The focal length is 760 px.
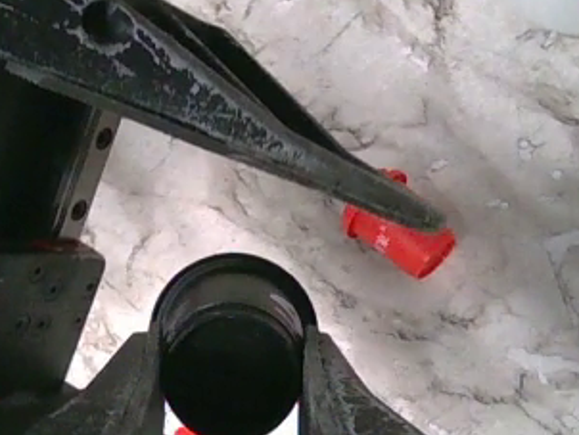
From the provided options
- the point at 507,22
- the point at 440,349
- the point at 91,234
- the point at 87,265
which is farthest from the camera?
the point at 91,234

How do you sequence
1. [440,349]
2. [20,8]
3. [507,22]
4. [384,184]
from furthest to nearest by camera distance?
[507,22]
[440,349]
[384,184]
[20,8]

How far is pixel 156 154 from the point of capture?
16.31 inches

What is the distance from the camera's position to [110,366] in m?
0.12

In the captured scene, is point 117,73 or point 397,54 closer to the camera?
point 117,73

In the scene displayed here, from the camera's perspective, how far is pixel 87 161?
0.623 feet

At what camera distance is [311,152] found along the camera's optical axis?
5.75 inches

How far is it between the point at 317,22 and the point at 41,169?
256 millimetres

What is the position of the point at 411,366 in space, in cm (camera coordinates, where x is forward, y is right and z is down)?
(31.4, 5.0, 6.2)

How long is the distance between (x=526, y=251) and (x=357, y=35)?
0.491 feet

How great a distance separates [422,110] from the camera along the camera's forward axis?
36.6 cm

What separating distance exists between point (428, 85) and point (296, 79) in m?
0.07

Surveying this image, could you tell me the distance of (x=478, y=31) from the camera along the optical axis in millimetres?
375

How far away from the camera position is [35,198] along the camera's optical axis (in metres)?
0.19

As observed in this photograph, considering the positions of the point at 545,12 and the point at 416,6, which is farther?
the point at 416,6

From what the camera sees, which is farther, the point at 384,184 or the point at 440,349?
the point at 440,349

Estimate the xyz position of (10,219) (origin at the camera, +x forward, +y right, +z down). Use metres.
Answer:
(0.185, -0.070, 0.000)

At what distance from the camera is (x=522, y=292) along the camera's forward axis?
311 mm

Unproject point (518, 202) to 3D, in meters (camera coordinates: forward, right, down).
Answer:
(0.329, 0.098, -0.006)

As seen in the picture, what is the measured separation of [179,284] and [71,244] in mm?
57

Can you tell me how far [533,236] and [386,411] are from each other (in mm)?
237

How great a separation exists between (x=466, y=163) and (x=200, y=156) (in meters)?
0.14

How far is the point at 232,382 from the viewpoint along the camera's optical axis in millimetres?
128
